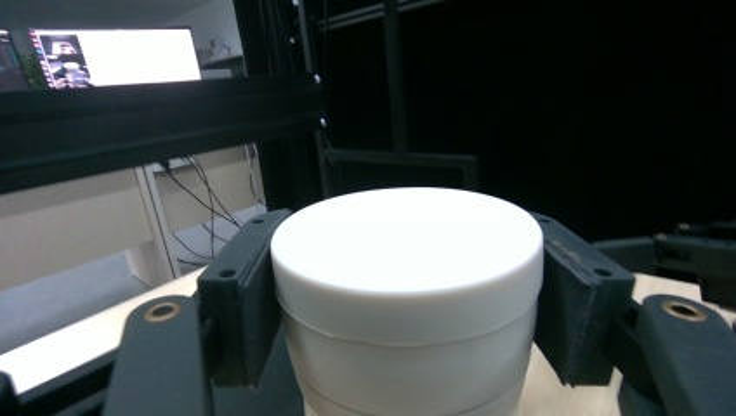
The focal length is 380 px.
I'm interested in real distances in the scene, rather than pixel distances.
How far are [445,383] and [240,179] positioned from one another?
1719mm

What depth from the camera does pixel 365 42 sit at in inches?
46.26

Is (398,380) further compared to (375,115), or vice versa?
(375,115)

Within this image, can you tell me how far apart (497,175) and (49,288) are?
2.168m

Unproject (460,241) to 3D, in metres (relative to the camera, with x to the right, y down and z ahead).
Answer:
(0.020, 0.007, 0.079)

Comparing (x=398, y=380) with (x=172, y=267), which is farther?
(x=172, y=267)

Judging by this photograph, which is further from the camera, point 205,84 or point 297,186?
point 297,186

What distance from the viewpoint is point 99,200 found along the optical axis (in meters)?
1.298

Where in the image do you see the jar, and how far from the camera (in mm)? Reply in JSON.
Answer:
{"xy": [408, 286], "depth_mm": 64}

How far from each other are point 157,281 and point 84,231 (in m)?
0.441

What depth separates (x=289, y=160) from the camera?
125.8cm

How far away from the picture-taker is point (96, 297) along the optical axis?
5.737ft

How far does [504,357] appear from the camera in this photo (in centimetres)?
7.2

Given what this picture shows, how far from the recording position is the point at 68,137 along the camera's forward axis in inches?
9.30

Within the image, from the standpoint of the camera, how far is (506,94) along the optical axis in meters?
0.969

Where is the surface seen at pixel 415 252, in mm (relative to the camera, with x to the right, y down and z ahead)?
(10, 9, 75)

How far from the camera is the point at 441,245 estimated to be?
77 millimetres

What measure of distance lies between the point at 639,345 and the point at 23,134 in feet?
0.989
